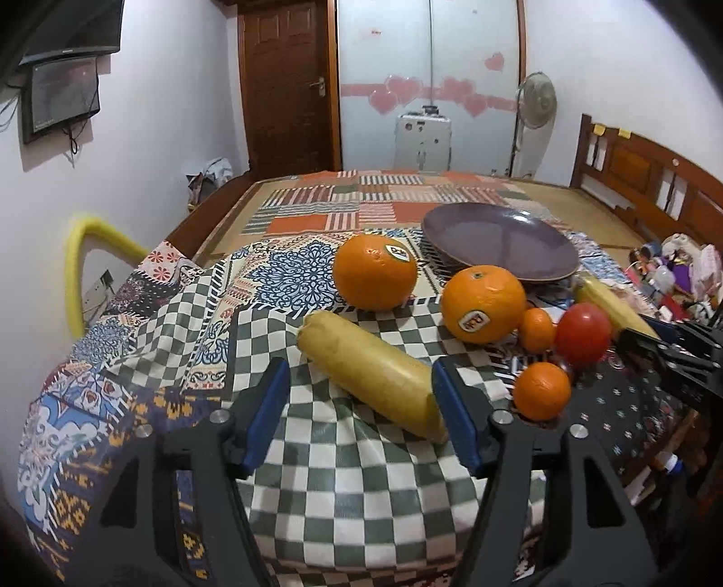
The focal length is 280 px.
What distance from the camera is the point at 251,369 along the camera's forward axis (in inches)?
7.24

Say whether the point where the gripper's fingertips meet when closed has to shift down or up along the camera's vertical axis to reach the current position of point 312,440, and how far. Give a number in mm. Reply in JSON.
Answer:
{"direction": "down", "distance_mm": 51}

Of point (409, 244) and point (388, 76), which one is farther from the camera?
point (388, 76)

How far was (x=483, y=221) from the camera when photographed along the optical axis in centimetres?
34.1

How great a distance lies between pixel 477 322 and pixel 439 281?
0.102 meters

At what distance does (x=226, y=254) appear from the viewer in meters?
0.696

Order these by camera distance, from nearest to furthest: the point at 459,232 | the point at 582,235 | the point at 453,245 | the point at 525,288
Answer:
the point at 525,288 < the point at 453,245 < the point at 459,232 < the point at 582,235

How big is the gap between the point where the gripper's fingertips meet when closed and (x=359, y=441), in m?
0.047

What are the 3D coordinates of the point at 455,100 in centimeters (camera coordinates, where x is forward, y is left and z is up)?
(169.3, -72.0, 147.1)

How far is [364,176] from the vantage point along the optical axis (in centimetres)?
120.0

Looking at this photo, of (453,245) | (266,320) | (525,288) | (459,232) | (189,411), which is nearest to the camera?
(189,411)

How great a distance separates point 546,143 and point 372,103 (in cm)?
136.0

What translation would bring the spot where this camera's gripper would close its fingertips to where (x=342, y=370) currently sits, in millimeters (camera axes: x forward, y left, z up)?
(14, 11, -8)

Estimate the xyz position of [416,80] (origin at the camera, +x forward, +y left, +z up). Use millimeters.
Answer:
(1611, -406, 1579)

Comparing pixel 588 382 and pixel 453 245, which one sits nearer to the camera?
pixel 588 382

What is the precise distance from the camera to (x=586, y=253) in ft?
1.000

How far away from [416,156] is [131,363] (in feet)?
6.061

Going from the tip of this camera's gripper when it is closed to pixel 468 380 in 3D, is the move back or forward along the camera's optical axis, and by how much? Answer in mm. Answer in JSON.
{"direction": "forward", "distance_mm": 37}

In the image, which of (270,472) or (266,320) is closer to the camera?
(270,472)

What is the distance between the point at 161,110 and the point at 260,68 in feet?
4.448

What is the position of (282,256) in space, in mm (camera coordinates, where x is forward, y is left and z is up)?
(315, 94, 41)

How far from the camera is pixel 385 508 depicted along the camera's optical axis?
10.5 cm

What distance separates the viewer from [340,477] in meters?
0.123

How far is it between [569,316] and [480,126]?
2.269 meters

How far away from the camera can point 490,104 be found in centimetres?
168.3

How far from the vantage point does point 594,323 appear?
14.0 centimetres

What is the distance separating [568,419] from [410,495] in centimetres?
11.6
